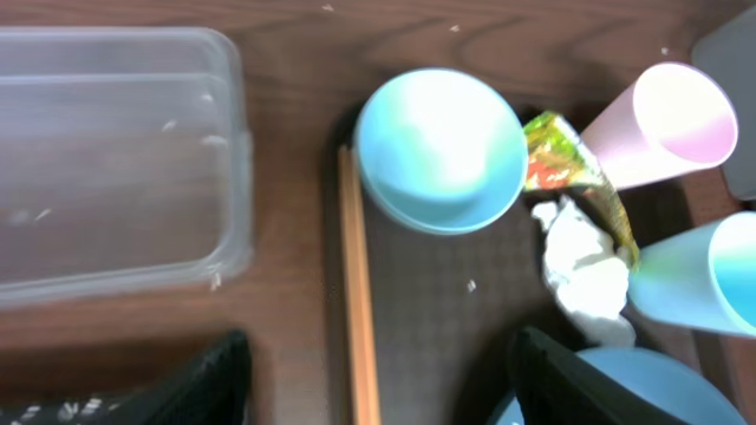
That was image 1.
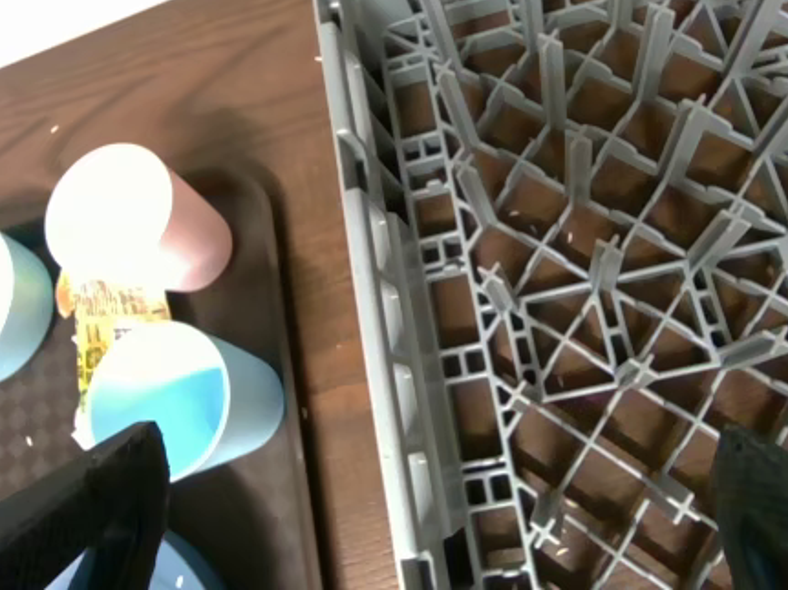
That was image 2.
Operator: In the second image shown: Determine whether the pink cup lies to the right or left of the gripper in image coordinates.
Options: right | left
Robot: left
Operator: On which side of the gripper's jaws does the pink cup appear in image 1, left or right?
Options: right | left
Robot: right
